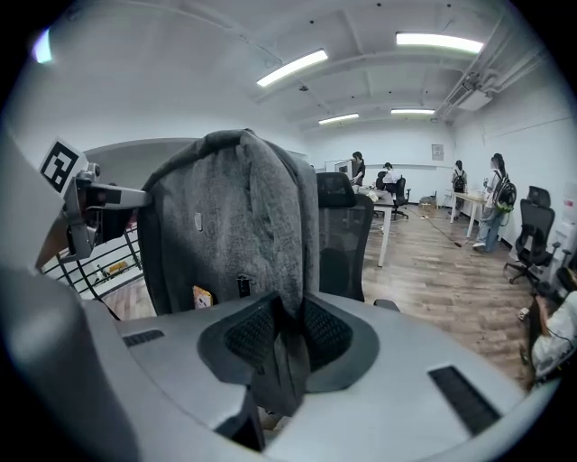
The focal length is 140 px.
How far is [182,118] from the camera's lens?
1.922 metres

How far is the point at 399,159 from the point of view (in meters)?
3.899

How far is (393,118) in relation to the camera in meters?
3.468

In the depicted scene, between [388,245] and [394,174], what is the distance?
1.891 meters

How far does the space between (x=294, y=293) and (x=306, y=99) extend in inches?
209.67

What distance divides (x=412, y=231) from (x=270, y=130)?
4926mm

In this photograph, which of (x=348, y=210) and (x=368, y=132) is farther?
(x=368, y=132)

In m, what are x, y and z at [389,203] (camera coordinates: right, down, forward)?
(1.151, -0.269, 1.369)

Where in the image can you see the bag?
[225,226]

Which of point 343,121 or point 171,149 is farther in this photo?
point 343,121

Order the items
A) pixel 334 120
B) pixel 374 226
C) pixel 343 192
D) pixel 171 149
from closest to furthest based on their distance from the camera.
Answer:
pixel 343 192, pixel 171 149, pixel 374 226, pixel 334 120

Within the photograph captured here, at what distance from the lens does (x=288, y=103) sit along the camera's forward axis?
3.573 metres

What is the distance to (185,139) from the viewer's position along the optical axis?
6.943ft

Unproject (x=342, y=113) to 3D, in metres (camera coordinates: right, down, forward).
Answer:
(1.923, -4.160, 3.972)

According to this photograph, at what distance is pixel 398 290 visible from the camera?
1163 mm

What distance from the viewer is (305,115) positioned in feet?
14.305

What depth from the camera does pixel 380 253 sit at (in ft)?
6.163

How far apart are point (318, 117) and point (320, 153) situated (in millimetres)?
1545
